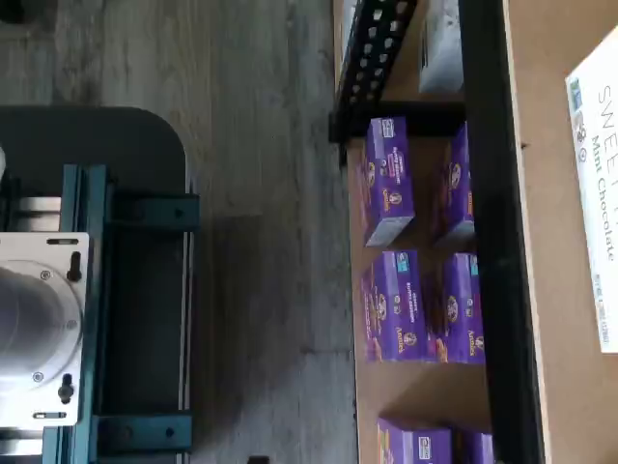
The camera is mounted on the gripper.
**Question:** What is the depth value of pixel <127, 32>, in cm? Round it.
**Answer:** Looks like 110 cm.

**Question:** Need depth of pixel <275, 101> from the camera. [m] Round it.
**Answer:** 1.08 m or so.

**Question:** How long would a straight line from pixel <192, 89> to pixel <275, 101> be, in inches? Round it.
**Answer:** They're about 6 in apart.

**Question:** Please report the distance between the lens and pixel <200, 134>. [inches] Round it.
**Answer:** About 42 in.

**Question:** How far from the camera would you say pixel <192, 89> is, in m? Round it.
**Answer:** Approximately 1.08 m.

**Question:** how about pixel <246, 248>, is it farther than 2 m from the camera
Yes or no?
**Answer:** No.

